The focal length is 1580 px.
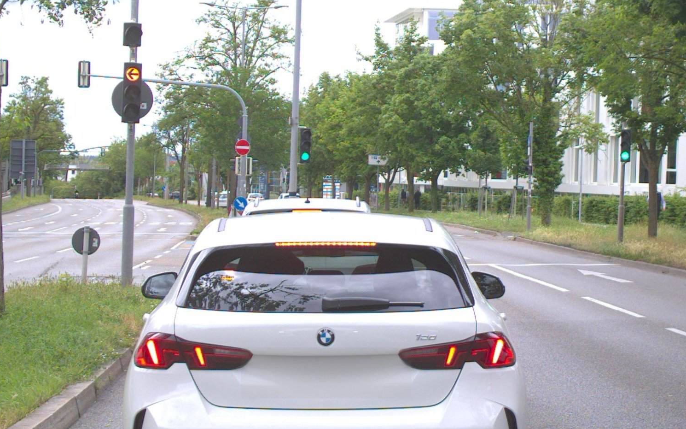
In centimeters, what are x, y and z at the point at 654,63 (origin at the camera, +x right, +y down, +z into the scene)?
(809, -388, 4083)

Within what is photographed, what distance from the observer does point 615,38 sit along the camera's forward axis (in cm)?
3810

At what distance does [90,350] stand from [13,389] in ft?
8.30

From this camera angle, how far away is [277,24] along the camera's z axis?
78763 mm

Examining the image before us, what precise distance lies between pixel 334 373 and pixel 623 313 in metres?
16.2

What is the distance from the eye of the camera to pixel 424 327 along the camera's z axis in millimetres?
6487

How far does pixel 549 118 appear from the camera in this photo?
6450 cm

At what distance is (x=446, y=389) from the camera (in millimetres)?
6506

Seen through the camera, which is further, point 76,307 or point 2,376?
point 76,307

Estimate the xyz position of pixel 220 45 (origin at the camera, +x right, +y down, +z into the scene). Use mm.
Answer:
(-6025, -8260, 77995)

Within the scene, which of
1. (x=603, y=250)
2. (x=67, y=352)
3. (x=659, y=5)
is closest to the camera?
(x=67, y=352)

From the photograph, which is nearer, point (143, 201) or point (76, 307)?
point (76, 307)

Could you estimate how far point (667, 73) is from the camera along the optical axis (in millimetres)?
38158

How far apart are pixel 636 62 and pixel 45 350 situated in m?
27.4

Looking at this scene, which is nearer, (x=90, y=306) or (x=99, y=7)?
(x=99, y=7)

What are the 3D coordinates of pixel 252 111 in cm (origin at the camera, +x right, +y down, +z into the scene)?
(-370, -422, 6508)

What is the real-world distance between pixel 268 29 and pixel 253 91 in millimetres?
12193

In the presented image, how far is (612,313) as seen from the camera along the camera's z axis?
72.8 feet

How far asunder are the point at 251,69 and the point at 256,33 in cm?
1177

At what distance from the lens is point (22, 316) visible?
51.9ft

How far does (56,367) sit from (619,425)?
433 cm

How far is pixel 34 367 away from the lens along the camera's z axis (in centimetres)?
1206

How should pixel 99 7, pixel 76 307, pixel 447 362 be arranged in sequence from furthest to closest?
pixel 76 307 > pixel 99 7 > pixel 447 362
